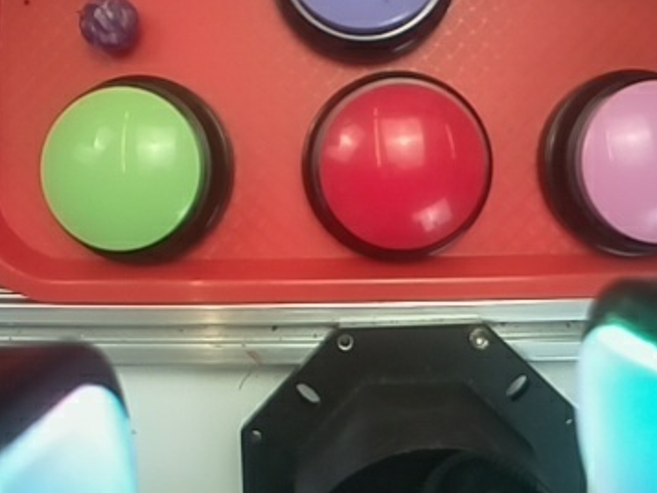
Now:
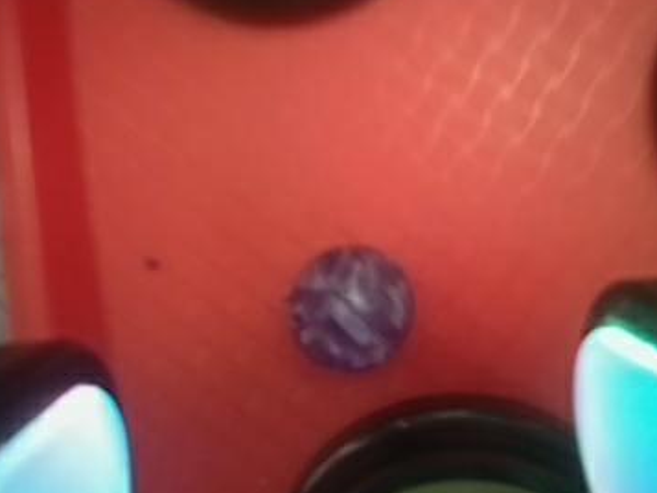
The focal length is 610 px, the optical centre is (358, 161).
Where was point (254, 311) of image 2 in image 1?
[72, 30]
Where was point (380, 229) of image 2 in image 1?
[140, 0]
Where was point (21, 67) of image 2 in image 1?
out of view
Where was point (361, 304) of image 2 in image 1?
[109, 13]
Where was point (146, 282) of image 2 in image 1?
[21, 10]
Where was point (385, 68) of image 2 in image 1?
out of view
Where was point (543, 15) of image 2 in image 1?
out of view
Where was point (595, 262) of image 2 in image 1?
[238, 30]
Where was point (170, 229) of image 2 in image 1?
out of view
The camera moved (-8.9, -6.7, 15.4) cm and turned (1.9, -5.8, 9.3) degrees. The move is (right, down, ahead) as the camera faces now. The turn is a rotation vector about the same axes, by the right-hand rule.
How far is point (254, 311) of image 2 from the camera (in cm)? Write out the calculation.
Same point in image 1: (72, 30)
Lens distortion: small
With the camera's turn undone = (72, 30) rotated by (-1.9, 5.8, -9.3) degrees = (130, 97)
Parallax in y = 97 − 311 = -214 px
Pixels from centre = 97 − 161 = -64 px
Depth = (focal length × move down − pixels from centre × move ahead) / parallax = (610 × (-6.7) − (-64) × 15.4) / (-214) = (-4087 − (-985.6)) / (-214) = -3101.4 / (-214) = 14.5 cm
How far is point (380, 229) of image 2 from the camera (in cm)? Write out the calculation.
Same point in image 1: (140, 0)
Lens distortion: small
With the camera's turn undone = (140, 0) rotated by (-1.9, 5.8, -9.3) degrees = (188, 57)
Parallax in x = 188 − 380 = -192 px
Pixels from centre = 188 − 358 = -170 px
Depth = (focal length × move right − pixels from centre × move ahead) / parallax = (610 × (-8.9) − (-170) × 15.4) / (-192) = (-5429 − (-2618)) / (-192) = -2811 / (-192) = 14.6 cm
